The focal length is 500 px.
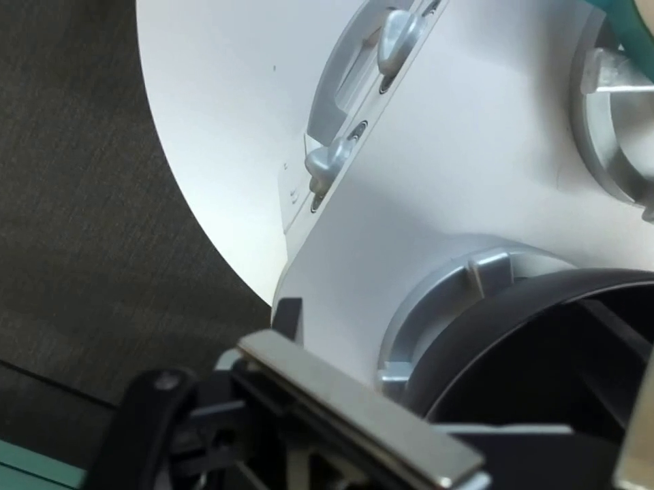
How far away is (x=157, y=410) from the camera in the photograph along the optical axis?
95 mm

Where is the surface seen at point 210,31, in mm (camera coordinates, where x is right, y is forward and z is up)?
(-139, 609, 257)

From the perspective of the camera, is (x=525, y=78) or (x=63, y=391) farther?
(x=63, y=391)

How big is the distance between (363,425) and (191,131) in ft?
1.992

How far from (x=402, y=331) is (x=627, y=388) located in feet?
0.399

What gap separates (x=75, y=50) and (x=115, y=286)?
64.1 cm

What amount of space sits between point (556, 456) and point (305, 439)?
4.5 centimetres

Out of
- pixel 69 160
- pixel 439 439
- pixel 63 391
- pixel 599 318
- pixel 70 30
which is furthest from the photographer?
pixel 63 391

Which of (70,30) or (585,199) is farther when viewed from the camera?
(70,30)

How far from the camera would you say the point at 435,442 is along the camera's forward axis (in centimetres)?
7.9

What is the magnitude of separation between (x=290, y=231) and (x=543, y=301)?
0.598 ft

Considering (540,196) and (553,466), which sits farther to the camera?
(540,196)

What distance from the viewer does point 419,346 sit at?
0.245 metres

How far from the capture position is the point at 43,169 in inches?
53.61

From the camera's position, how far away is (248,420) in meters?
0.111

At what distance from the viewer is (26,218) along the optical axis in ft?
4.576

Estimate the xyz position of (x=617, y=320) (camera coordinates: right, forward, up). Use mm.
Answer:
(83, 141, -22)

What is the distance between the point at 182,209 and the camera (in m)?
1.420

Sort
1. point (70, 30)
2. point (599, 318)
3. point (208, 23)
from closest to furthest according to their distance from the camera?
point (599, 318), point (208, 23), point (70, 30)

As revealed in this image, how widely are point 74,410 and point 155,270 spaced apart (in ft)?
1.736

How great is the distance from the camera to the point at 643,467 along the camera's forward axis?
0.075 metres

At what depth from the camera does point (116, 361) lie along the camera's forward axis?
153.3 centimetres

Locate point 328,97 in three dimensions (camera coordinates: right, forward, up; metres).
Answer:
(0.001, 0.333, 0.098)
